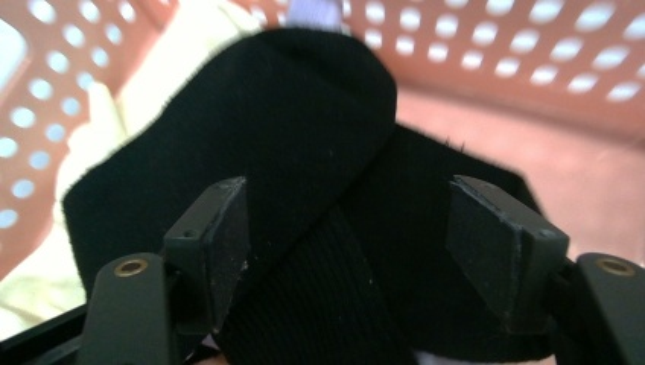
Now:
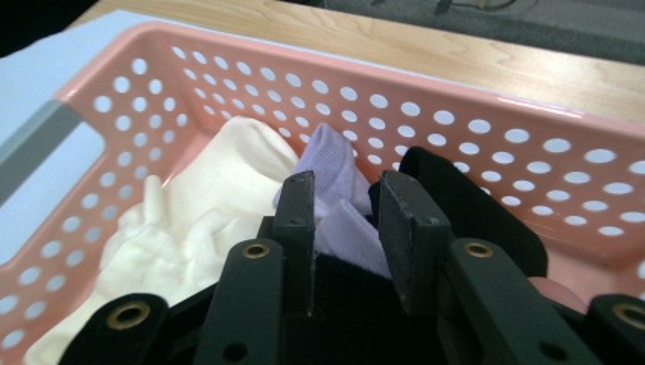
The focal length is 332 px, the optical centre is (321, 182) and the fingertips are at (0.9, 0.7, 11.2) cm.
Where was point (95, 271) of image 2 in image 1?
[52, 201]
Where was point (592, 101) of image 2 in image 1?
out of view
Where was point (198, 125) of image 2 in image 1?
[150, 19]
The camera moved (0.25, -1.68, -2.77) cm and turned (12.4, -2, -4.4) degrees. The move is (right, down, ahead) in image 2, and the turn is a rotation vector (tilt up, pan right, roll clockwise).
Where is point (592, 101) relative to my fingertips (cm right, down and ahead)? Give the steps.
Match in image 1: out of view, so can't triangulate
Depth ≈ 24.2 cm
Right of the camera ≈ 20.0 cm
Down from the camera ≈ -6.0 cm
From the fingertips = (right, down, depth) − fingertips = (20.0, -6.0, 24.2) − (0.9, 0.7, 11.2) = (19.1, -6.7, 13.0) cm
If I closed now, would that point be between the fingertips? no
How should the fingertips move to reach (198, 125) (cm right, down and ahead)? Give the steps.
Match in image 1: (150, 19)
Lens distortion: small
Without the rotation = (150, 19) rotated by (-12.4, 2, 4.4) degrees = (186, 92)
Shift in y = 92 − 125 = -33 px
Pixels from centre = 92 − 182 = -90 px
Depth = (focal length × move down − pixels from centre × move ahead) ÷ shift = (332 × (-1.68) − (-90) × (-2.77)) ÷ (-33) = (-557.76 − 249.3) ÷ (-33) = -807.06 ÷ (-33) = 24.5 cm
Right of the camera = (x − centre x) × depth ÷ focal length = (198 − 321) × 24.5 ÷ 332 = -9.1 cm
Down from the camera = (y − centre y) × depth ÷ focal length = (125 − 182) × 24.5 ÷ 332 = -4.2 cm
From the fingertips = (right, down, depth) − fingertips = (-9.1, -4.2, 24.5) − (0.9, 0.7, 11.2) = (-10.0, -4.9, 13.3) cm
If I closed now, would that point be between the fingertips? no
